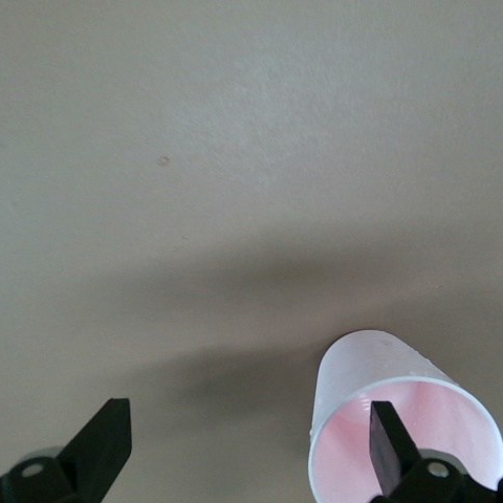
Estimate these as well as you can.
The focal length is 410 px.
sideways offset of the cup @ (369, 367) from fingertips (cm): 4.9 right
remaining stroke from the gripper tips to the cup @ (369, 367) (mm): 9
